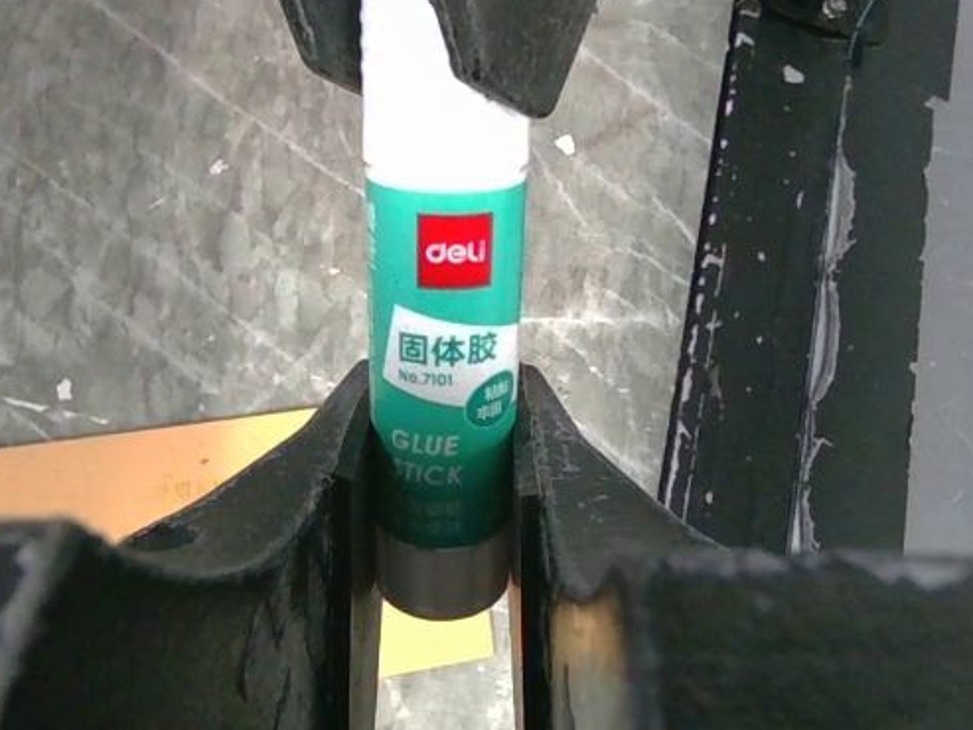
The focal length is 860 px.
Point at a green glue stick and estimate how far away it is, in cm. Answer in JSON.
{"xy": [443, 139], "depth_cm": 9.4}
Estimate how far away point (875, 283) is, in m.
0.42
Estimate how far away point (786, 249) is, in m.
0.42
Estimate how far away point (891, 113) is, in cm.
44.5
